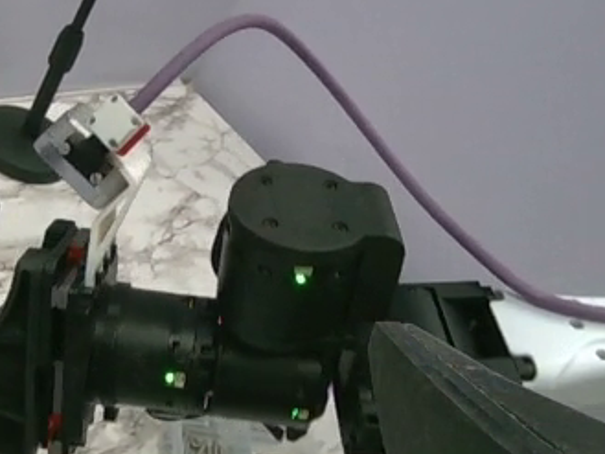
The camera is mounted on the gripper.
Q1. Find which of the surface at (87, 394) and the surface at (190, 32) lies farther from the camera.
A1. The surface at (190, 32).

Q2. quick q: the surface at (32, 177) farther from cam than the surface at (583, 192)? True or false?
A2. False.

Q3. What's the as-the-crow-flies distance from the surface at (583, 192) to the surface at (405, 83)?
A3. 24.4 cm.

Q4. From where this photo was taken, how far away is the surface at (405, 83)?
A4. 93.2 cm.

Q5. Estimate how far from the lens the surface at (502, 364) is.
A5. 33.1 cm.

